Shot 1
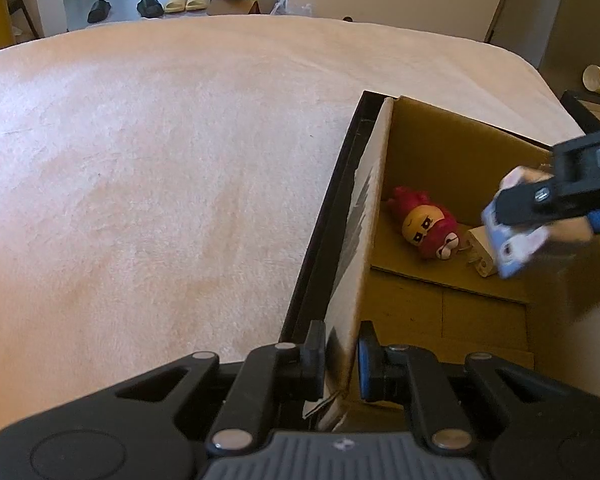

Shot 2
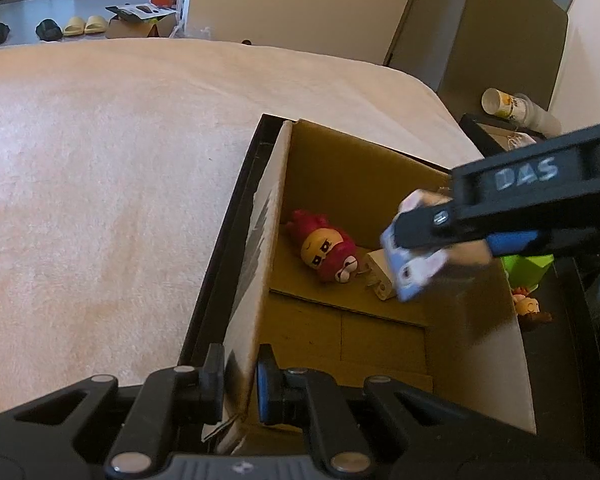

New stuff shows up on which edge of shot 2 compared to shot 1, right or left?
right

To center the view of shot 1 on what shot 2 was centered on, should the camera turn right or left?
right

